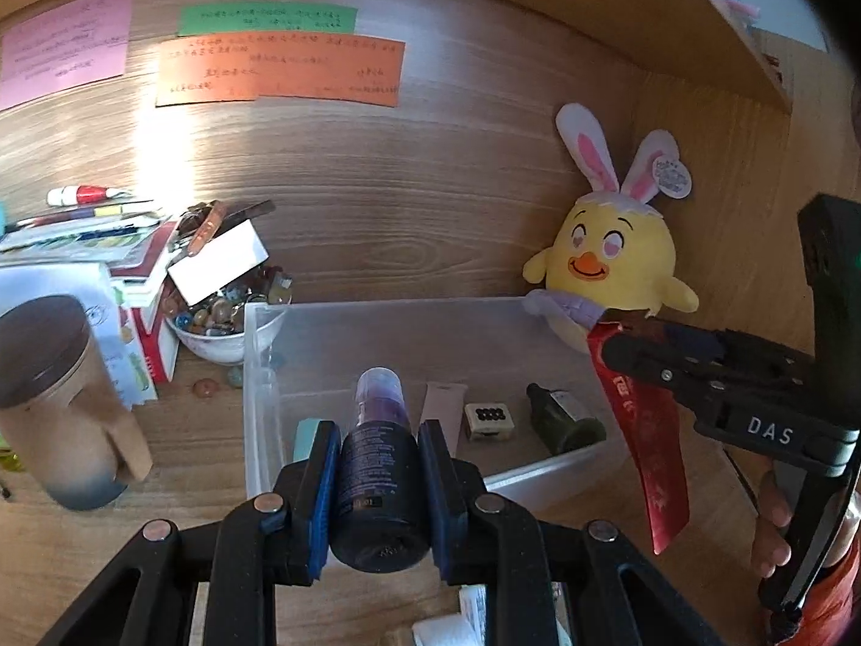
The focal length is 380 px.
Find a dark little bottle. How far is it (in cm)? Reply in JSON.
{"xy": [379, 514], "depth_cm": 7.6}
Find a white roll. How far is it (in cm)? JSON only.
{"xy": [446, 643], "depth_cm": 12.2}
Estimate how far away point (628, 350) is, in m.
0.15
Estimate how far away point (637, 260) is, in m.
0.29
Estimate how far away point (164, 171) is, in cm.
25.9
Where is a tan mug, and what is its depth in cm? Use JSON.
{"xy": [101, 454], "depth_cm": 16.1}
